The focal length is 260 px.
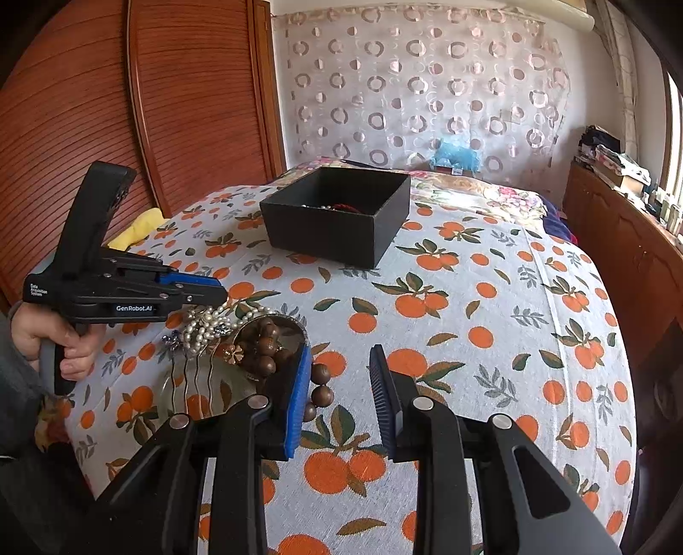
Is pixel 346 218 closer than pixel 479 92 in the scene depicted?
Yes

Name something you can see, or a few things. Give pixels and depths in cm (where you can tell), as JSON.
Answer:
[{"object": "brown wooden door", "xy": [106, 106]}, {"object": "thin curtain", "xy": [427, 94], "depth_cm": 147.7}]

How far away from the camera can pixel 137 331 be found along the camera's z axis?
0.675 feet

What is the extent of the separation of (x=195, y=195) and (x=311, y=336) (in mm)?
1044

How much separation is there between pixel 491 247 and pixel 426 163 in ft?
6.282

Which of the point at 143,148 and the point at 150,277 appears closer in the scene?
the point at 150,277

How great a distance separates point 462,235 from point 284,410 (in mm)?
283

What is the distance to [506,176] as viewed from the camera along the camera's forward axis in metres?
1.588

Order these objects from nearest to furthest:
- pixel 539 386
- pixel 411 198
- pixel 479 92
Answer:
pixel 539 386 → pixel 411 198 → pixel 479 92

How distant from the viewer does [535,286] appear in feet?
0.693

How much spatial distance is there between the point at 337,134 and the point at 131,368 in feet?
7.358

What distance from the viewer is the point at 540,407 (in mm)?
126

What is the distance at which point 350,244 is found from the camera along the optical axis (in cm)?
23.7

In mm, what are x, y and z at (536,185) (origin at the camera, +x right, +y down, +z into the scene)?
(1518, -797, 1497)

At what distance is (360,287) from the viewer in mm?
230

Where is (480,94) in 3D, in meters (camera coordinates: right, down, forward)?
(1.015, -1.399, 1.309)

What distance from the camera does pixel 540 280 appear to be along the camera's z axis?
216mm

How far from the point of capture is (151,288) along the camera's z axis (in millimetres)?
150
